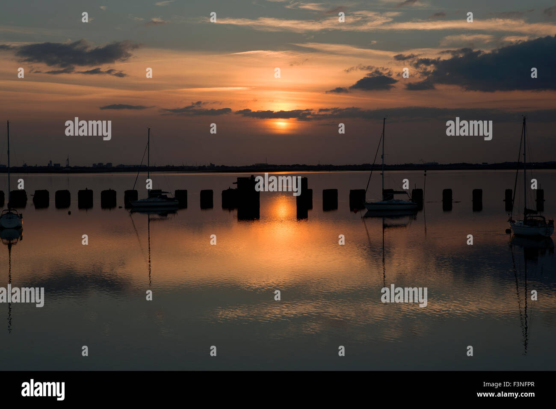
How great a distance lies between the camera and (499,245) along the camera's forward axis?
3388cm

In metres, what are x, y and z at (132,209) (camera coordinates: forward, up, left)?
(60.69, -0.65, 17.63)

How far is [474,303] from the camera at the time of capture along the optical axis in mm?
18938

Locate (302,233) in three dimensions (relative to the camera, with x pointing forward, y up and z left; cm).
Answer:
(4094, -236, -201)

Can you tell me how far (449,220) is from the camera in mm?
51406

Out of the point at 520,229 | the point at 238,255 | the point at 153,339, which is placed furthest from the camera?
the point at 520,229

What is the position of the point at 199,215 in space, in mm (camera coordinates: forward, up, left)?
(56406, -1227, 8781)

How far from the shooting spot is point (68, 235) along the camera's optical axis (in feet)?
128

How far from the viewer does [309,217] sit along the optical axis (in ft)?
178

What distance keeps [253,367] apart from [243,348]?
50.3 inches

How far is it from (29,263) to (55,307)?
10.6 meters

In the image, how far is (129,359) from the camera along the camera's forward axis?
44.3 ft

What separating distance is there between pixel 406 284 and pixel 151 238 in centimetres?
2164

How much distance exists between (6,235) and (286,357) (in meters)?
32.9

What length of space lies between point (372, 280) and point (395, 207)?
34.9 meters

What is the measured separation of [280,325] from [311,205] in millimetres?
51529

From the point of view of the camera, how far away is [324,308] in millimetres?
18266

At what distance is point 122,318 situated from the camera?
17094 millimetres

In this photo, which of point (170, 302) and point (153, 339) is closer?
point (153, 339)

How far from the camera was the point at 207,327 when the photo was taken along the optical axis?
16109mm

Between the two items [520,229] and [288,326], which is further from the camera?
[520,229]
